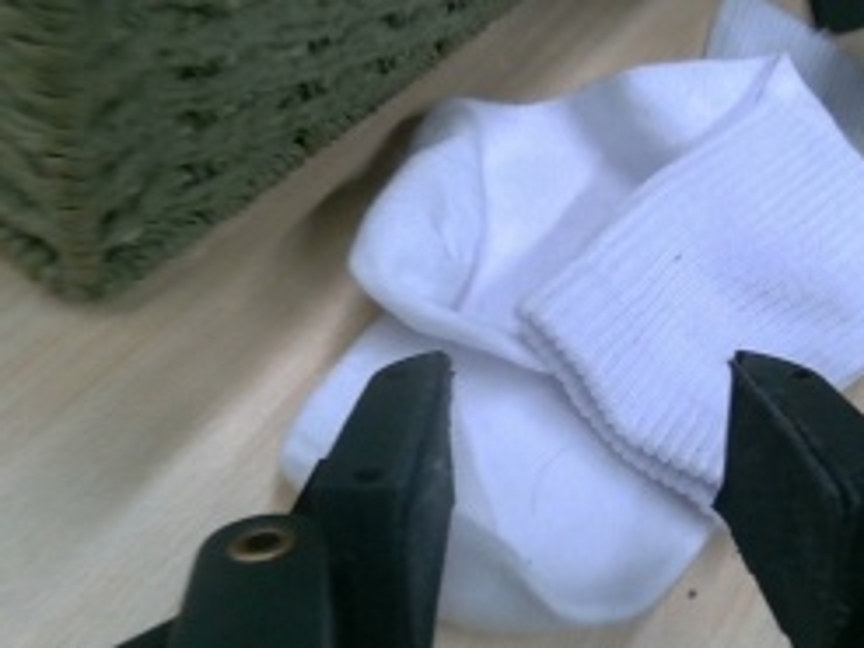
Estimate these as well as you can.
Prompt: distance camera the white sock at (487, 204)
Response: 0.179 m

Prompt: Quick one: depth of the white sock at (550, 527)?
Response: 0.146 m

